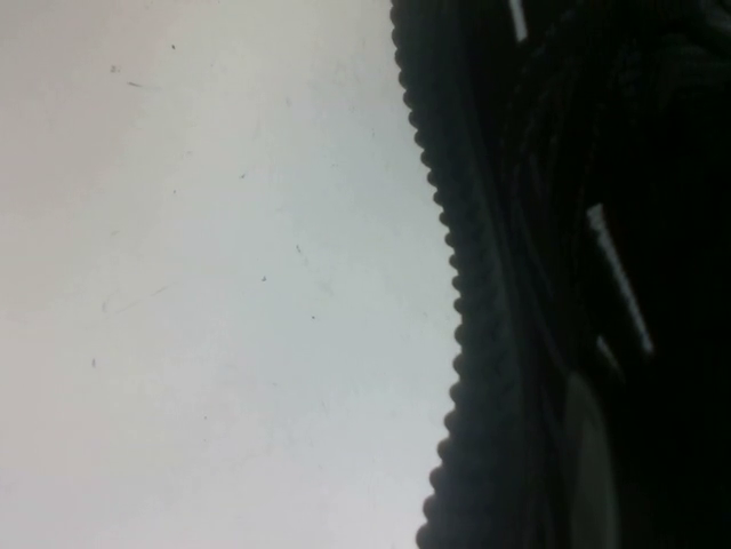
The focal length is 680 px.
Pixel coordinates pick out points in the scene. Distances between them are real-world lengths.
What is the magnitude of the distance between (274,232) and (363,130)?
3.14 inches

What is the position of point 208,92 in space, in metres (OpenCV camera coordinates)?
(-0.078, -0.101, 0.368)

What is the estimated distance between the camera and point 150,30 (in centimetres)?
35.9

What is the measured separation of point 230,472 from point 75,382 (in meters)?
0.093

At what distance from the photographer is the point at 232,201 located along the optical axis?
0.373 meters

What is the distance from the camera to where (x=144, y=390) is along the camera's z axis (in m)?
0.358

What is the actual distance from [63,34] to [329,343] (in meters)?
0.210

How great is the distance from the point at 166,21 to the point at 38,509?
0.256 meters

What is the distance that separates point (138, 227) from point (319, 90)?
125 mm

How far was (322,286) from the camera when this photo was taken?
389 mm

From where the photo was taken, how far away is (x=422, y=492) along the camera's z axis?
0.409m

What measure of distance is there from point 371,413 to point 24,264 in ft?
0.658

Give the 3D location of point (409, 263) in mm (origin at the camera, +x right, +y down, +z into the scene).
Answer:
(32, -11, 406)

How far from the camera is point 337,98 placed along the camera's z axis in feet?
1.287

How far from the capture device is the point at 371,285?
1.308 feet

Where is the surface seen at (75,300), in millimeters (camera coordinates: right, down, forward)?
(-141, 9, 348)

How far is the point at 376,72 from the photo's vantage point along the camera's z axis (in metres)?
0.400

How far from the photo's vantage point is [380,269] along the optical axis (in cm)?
40.1
